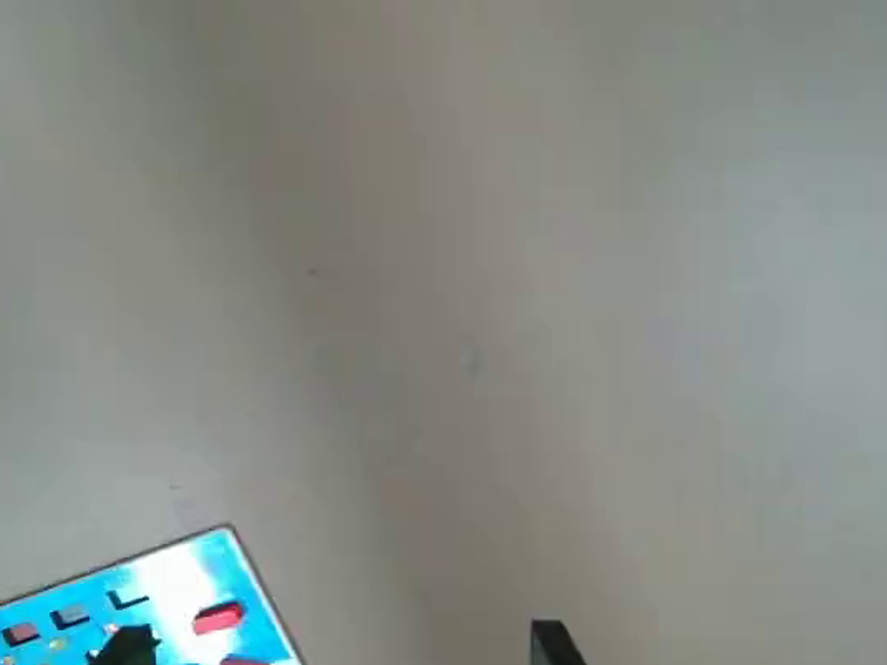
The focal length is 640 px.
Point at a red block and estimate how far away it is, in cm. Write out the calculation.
Position in the image: (227, 614)
Edges: (192, 625), (243, 610)
Size in the image = sqrt((243 - 192)**2 + (625 - 610)**2) = 53 px
True size ~ 3.6 cm
Distance from the camera = focal length * true size / size in the image = 640 * 3.6 / 53 = 43.5 cm
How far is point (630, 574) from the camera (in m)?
0.38
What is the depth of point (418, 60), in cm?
31.5
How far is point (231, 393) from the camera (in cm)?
36.9
